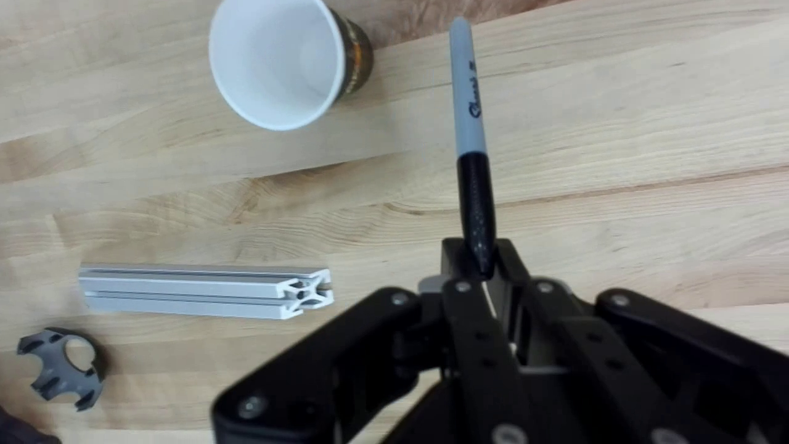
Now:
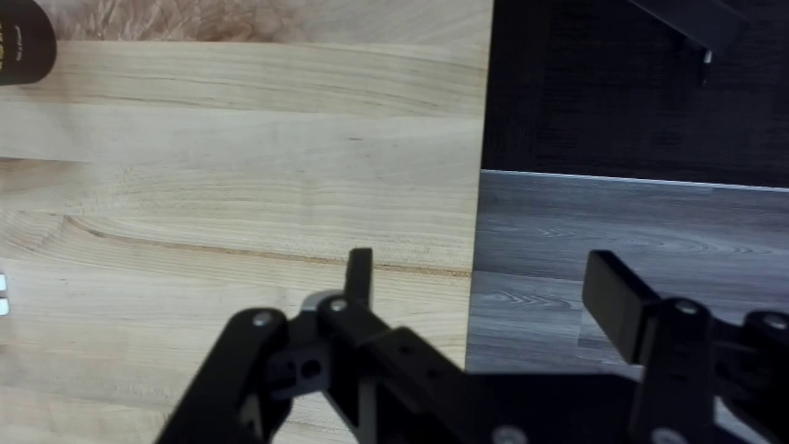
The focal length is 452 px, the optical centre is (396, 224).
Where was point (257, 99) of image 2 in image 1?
[574, 52]
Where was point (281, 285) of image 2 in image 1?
[604, 219]
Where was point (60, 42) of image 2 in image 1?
[377, 50]
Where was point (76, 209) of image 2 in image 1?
[395, 196]
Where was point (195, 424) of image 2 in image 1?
on the gripper
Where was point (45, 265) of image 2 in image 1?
[368, 252]
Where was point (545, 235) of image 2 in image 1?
hidden
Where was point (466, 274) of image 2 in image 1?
out of view
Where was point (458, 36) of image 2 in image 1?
out of view
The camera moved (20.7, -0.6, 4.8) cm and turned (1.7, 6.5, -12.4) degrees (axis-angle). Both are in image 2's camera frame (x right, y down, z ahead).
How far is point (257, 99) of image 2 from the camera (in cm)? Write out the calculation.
Match in image 1: (574, 52)
Lens distortion: small
With the camera's turn undone = (574, 52) rotated by (-1.7, -6.5, 12.4) degrees = (545, 108)
Disparity in x = 545 - 257 = 288 px
Pixels from centre = 545 - 396 = 149 px
Depth = (focal length * move right - pixels from centre * move ahead) / disparity = (452 * 20.7 - 149 * 4.8) / 288 = (9356.4 - 715.2) / 288 = 8641.2 / 288 = 30.0 cm
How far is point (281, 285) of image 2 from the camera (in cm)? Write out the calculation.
Match in image 1: (604, 219)
Lens distortion: small
With the camera's turn undone = (604, 219) rotated by (-1.7, -6.5, 12.4) degrees = (540, 270)
Disparity in x = 540 - 281 = 259 px
Pixels from centre = 540 - 396 = 144 px
Depth = (focal length * move right - pixels from centre * move ahead) / disparity = (452 * 20.7 - 144 * 4.8) / 259 = (9356.4 - 691.2) / 259 = 8665.2 / 259 = 33.5 cm
